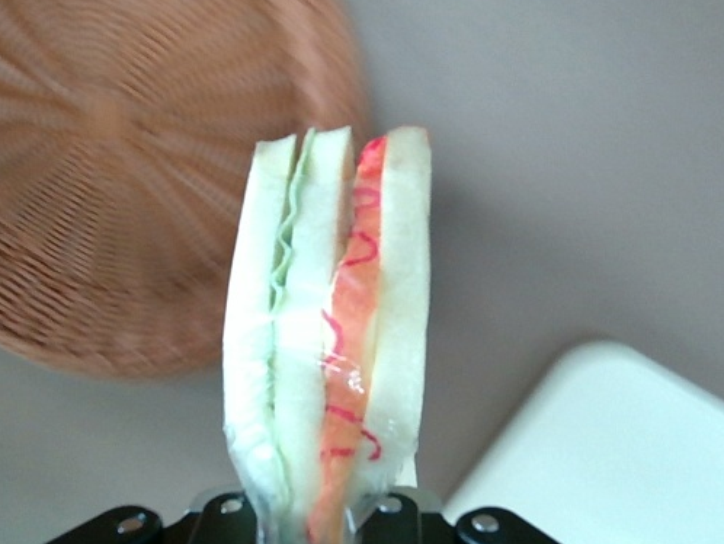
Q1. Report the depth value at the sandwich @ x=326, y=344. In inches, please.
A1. 4.8 inches

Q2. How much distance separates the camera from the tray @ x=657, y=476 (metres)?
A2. 0.378 metres

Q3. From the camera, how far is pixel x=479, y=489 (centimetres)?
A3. 39.7 centimetres

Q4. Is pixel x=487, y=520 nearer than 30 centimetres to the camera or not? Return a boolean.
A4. true

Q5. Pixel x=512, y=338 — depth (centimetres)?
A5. 36.1 centimetres

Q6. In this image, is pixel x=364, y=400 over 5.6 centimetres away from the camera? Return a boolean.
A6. true

